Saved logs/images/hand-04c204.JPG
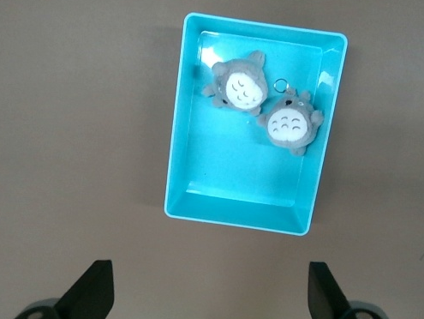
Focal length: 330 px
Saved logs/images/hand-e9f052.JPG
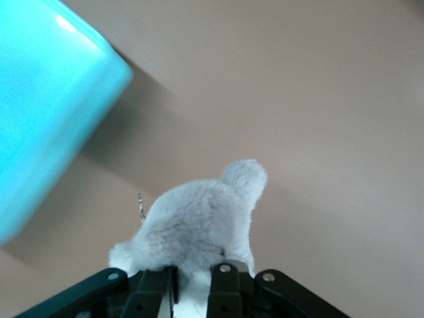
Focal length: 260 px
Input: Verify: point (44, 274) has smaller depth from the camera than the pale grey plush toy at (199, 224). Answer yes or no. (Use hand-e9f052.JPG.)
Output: No.
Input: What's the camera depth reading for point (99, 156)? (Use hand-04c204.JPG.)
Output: About 65 centimeters.
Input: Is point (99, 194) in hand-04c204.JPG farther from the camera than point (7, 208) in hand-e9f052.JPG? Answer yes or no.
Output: Yes.
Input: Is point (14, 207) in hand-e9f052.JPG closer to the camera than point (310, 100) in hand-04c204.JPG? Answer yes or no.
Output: Yes.
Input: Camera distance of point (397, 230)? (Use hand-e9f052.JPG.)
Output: About 37 centimeters.
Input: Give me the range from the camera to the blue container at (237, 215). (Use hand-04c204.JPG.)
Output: About 59 centimeters.
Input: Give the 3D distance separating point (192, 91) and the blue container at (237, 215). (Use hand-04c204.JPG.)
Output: About 24 centimeters.
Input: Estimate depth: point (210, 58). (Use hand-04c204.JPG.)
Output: About 59 centimeters.
